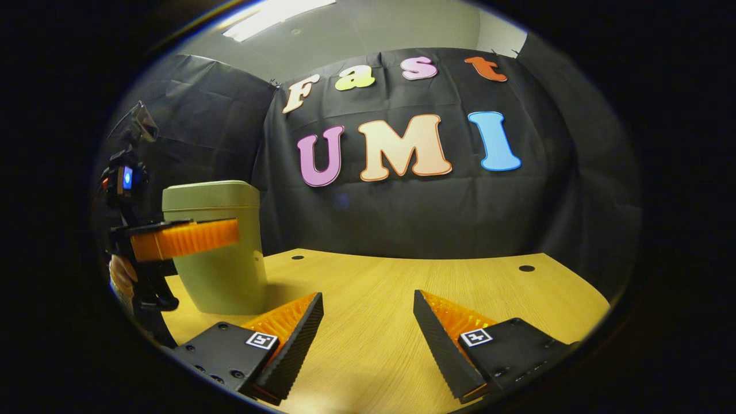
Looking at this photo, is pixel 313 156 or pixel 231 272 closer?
pixel 231 272

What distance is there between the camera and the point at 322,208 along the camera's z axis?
0.87m

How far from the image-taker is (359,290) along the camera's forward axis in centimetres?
43.0

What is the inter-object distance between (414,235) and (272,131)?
1165 mm

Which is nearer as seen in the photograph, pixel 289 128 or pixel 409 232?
pixel 409 232

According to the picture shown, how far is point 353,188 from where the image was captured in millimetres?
786

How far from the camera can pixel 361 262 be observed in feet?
2.24

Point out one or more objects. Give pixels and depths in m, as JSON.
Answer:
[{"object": "tabletop", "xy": [374, 299], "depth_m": 0.378}]

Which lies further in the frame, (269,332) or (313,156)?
(313,156)

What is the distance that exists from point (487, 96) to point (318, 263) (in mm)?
1102

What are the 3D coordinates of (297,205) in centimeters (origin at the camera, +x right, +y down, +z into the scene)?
(-38.8, -4.2, 93.6)

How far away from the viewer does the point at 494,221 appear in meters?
0.55

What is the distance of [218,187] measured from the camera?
22.7cm

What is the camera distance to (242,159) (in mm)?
877

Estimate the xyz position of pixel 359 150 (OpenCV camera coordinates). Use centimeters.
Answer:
(-4.3, -31.0, 76.6)

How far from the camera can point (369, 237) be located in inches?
30.47

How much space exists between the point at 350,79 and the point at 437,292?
3.938 feet

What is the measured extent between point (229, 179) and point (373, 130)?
33.41 inches
